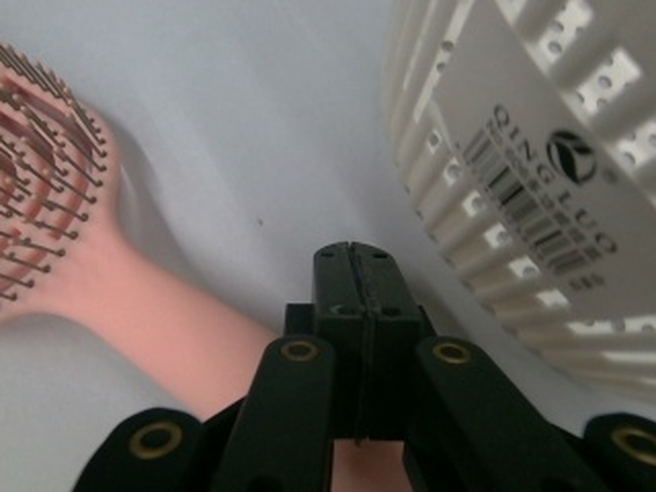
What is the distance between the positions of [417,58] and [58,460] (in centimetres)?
12.6

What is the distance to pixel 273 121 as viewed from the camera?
0.13 meters

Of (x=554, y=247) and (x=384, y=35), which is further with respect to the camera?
(x=384, y=35)

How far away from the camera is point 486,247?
0.317 ft

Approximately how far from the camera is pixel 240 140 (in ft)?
0.43

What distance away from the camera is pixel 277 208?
0.13 m

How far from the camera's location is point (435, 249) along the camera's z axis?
0.13m

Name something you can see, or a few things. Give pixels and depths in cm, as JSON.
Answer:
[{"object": "white basket", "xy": [589, 185], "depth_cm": 6.2}]

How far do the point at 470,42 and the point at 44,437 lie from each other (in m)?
0.13

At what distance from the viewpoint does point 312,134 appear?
13.3 cm

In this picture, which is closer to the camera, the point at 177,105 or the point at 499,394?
the point at 499,394

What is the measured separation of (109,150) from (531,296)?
0.375 ft

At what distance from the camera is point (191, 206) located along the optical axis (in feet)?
0.41

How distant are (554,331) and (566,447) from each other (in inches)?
1.97

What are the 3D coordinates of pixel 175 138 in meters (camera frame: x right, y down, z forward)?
(-0.045, -0.032, 0.129)

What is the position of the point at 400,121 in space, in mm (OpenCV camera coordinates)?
(18, -31, 112)

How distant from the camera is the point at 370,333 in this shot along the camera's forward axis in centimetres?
7.6

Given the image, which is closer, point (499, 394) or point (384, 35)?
point (499, 394)
